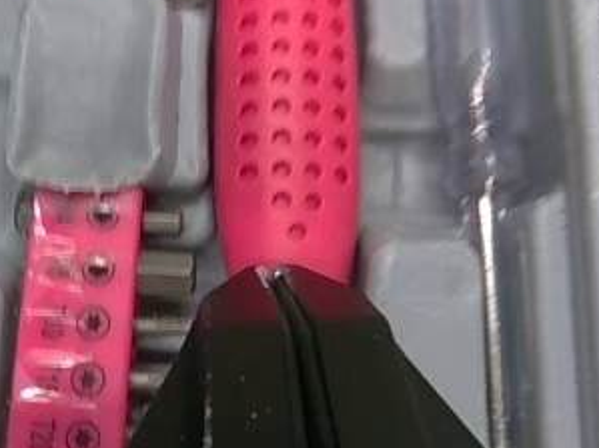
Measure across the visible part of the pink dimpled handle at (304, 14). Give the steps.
Actual span ≈ 2.0 cm
Edges: (217, 14), (353, 14)
Span in pixels = 353 - 217 = 136 px
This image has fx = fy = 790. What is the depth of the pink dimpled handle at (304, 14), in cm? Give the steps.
Depth = focal length * actual span / span in pixels = 790 * 2.0 / 136 = 11.6 cm
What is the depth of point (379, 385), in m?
0.068
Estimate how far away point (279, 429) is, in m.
0.063
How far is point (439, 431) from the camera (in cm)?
6.5
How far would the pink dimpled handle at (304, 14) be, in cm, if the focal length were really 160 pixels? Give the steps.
Depth = focal length * actual span / span in pixels = 160 * 2.0 / 136 = 2.4 cm
